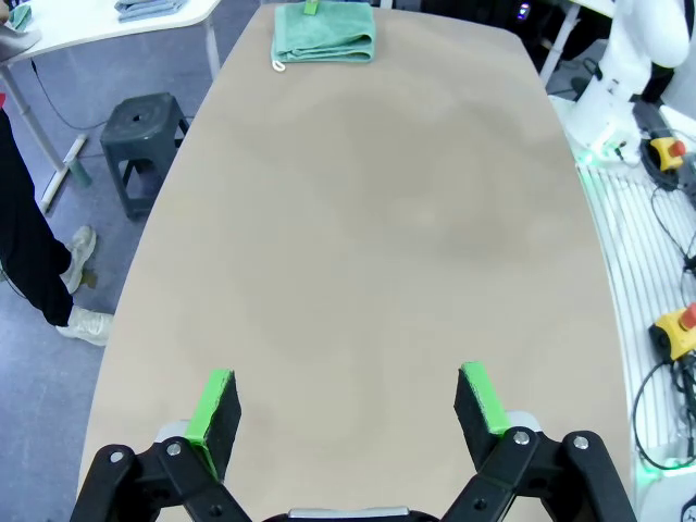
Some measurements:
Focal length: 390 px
Query: Of the spot at pixel (x=646, y=327) and the spot at pixel (x=480, y=33), which has the smaller depth?
Result: the spot at pixel (x=646, y=327)
Query: The spot at pixel (x=111, y=421) or the towel seen at (x=323, y=33): which one is nearer the camera?
Result: the spot at pixel (x=111, y=421)
Query: Say whether the spot at pixel (x=262, y=30) is located less than 30 centimeters from the camera that shot this. Yes or no?
Result: no
Query: camera to the spot at pixel (x=233, y=475) distance pls
[centimetres] Round it.
Result: 32 centimeters
